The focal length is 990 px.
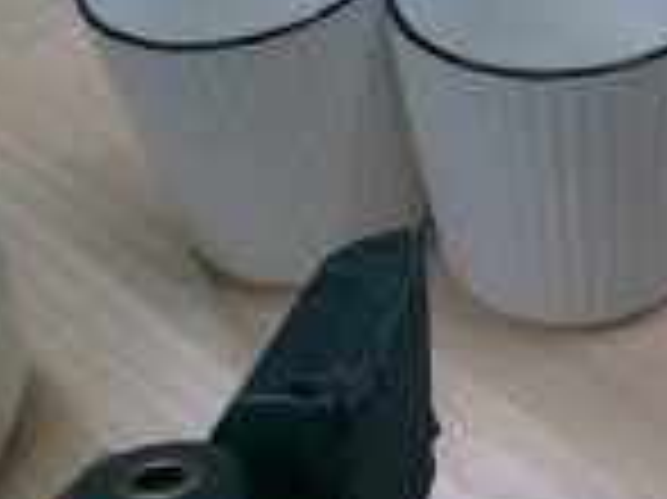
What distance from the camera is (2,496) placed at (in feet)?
0.94

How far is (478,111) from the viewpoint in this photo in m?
0.23

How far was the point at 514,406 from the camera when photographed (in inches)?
10.50

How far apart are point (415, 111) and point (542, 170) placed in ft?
0.12

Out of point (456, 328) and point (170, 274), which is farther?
point (170, 274)

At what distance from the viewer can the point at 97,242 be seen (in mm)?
350

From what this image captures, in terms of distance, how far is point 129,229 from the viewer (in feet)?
1.15

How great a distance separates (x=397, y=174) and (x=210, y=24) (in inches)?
3.05

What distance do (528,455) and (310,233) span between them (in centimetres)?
8.9

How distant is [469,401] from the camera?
0.892 ft

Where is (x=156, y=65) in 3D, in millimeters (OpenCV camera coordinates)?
(-41, -44, 252)

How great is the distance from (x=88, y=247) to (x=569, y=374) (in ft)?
0.55

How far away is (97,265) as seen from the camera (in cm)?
34.2

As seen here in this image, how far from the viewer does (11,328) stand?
0.893ft

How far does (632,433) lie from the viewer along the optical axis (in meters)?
0.25

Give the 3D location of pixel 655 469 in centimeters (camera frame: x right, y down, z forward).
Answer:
(8.2, 5.7, 24.3)

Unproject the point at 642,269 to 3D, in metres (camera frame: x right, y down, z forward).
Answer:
(0.083, 0.006, 0.257)

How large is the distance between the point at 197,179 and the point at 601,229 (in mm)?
111
